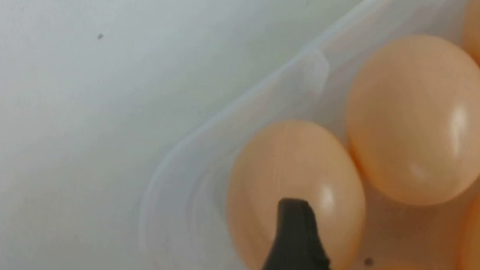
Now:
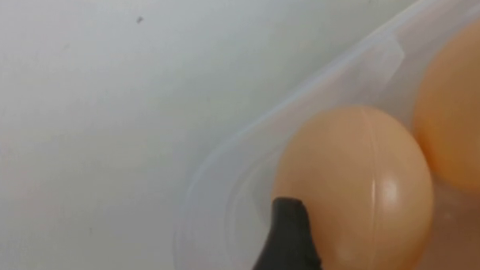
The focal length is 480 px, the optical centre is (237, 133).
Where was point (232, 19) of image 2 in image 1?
[183, 33]
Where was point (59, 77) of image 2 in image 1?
[24, 102]
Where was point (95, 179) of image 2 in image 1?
[69, 194]
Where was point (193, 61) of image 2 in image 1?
[151, 74]
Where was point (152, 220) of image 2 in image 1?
[128, 225]
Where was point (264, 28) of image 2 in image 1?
[212, 38]
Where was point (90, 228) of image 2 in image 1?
[69, 240]
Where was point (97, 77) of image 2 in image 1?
[60, 98]
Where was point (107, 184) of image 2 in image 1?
[81, 198]
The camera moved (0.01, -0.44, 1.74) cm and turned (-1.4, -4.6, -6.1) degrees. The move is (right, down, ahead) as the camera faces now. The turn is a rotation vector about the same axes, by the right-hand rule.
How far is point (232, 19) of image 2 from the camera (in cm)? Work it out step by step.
Match in image 1: (183, 33)
Lens distortion: small
With the camera's turn undone = (183, 33) rotated by (1.4, 4.6, 6.1) degrees = (233, 18)
Disparity in x = 233 - 232 = 1 px, too small to triangulate
Depth ≈ 19.2 cm
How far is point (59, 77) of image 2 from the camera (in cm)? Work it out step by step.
Match in image 1: (24, 102)
Lens distortion: small
With the camera's turn undone = (24, 102) rotated by (1.4, 4.6, 6.1) degrees = (73, 72)
Disparity in x = 73 - 59 = 14 px
Pixels from centre = 73 - 237 = -164 px
Depth = (focal length × move right - pixels from centre × move ahead) / disparity = (480 × 0.01 - (-164) × 1.74) / 14 = (4.8 - (-285.36)) / 14 = 290.16 / 14 = 20.7 cm
